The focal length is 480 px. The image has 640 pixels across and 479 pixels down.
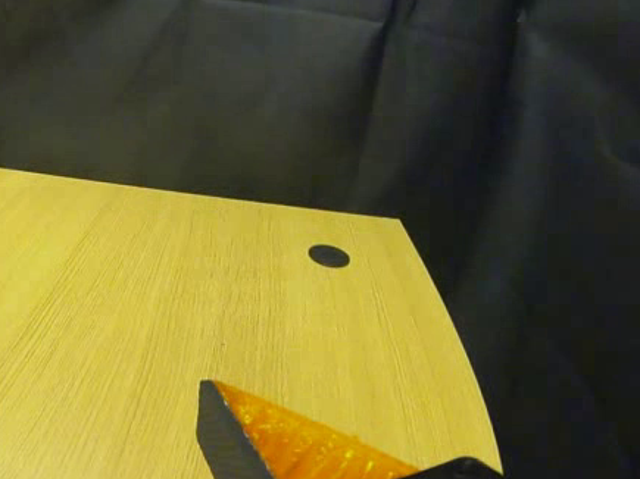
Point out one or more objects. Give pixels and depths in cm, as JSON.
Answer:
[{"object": "desk", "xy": [100, 335], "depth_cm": 37.2}]

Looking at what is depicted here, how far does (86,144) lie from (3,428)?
22.86 inches

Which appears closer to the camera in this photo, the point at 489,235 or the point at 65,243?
the point at 65,243

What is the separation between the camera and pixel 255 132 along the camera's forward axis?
0.74 m

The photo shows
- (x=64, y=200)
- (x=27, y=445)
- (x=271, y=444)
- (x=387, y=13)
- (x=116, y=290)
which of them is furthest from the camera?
(x=387, y=13)

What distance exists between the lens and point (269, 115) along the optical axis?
73.4cm

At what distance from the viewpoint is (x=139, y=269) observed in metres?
0.47

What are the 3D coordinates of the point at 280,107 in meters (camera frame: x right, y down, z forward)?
(-0.051, -0.227, 0.731)

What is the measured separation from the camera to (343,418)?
0.36 metres

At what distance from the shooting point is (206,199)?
0.68 metres

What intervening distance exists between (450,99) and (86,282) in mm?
649

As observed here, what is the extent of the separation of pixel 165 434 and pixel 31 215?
393mm

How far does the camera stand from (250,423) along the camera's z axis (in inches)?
4.91

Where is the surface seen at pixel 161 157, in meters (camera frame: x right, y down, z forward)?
(-0.248, -0.150, 0.735)

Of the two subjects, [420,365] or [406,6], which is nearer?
[420,365]

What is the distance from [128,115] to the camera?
69.3 cm

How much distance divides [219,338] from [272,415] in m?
0.29

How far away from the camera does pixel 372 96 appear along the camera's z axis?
2.451ft
